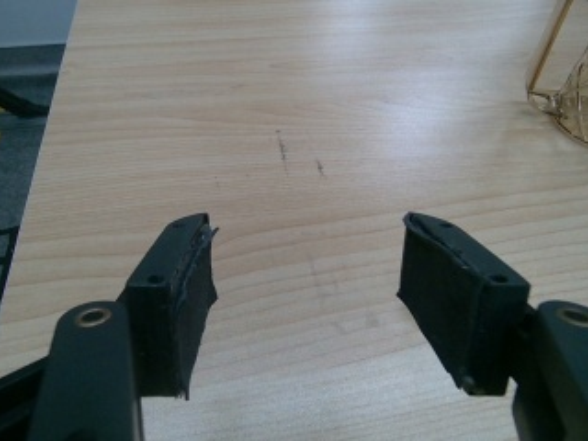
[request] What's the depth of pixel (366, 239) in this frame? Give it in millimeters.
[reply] Roughly 215 millimeters from the viewpoint.
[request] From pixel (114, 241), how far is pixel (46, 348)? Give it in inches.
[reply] It comes to 2.3 inches.
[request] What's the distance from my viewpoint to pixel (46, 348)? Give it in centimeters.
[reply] It's roughly 16.0 centimeters from the lens.
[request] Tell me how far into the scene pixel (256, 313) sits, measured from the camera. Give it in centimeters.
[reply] Depth: 18.2 centimeters.
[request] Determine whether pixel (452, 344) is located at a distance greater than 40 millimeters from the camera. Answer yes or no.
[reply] Yes.
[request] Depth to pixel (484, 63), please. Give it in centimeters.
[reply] 34.4 centimeters.
